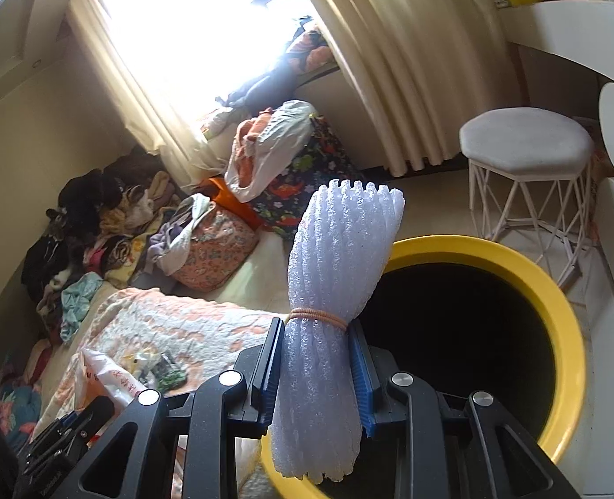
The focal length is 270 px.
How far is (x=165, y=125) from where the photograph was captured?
1.421m

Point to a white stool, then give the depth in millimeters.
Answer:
(525, 147), 390 millimeters

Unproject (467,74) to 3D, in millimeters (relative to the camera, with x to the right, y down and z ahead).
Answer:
(595, -671, 730)

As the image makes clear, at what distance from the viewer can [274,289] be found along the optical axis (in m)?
1.228

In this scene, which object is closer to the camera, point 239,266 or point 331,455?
point 331,455

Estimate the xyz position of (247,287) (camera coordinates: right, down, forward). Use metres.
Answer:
(-0.303, 0.190, 1.349)

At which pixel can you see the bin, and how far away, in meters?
(539, 280), 0.156 meters

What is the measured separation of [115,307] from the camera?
653 mm

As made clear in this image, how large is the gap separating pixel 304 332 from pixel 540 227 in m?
1.020

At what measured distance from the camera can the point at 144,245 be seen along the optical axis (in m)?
1.558

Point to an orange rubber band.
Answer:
(317, 315)

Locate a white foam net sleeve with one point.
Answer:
(339,258)

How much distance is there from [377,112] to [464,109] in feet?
1.219

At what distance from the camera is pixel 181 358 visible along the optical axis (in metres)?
0.351

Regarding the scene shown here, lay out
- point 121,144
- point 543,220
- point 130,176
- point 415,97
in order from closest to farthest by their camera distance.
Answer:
point 543,220 → point 415,97 → point 130,176 → point 121,144

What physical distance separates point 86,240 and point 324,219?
1.868 m

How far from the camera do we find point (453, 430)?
5.8cm

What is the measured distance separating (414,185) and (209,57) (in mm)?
1833

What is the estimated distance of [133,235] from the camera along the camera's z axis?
1.570 m

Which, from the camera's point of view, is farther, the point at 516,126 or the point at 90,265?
the point at 90,265

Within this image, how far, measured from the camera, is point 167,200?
5.631 ft
